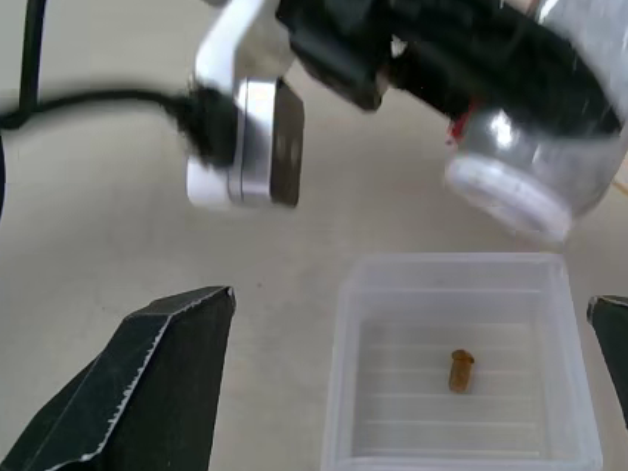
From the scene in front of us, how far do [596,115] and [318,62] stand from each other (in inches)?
3.41

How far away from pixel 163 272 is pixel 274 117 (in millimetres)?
166

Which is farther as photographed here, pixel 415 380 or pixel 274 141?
pixel 415 380

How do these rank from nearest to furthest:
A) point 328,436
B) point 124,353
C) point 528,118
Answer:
1. point 124,353
2. point 528,118
3. point 328,436

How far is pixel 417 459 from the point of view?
22.9 cm

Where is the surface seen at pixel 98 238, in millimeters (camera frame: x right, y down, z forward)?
(-119, 2, 333)

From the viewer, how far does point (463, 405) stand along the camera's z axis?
0.244m

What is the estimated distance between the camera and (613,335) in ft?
0.303

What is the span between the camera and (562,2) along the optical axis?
17.0cm

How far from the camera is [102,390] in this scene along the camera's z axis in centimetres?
6.6

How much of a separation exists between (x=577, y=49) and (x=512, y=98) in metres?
0.023

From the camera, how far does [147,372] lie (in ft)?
0.225

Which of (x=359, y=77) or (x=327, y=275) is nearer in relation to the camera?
(x=359, y=77)

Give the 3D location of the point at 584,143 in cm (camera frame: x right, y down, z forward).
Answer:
(8.0, -2.7, 16.8)

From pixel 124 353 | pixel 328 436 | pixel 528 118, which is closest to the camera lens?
pixel 124 353

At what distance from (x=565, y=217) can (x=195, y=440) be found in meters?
0.135

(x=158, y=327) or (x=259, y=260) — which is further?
(x=259, y=260)

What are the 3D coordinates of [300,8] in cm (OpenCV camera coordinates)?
(-0.4, -6.9, 17.9)

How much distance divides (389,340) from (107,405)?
21.5 cm

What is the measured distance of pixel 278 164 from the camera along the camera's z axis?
0.581ft

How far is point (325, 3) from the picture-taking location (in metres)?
0.175

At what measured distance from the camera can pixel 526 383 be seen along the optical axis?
24.7 centimetres

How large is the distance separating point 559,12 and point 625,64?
0.082ft
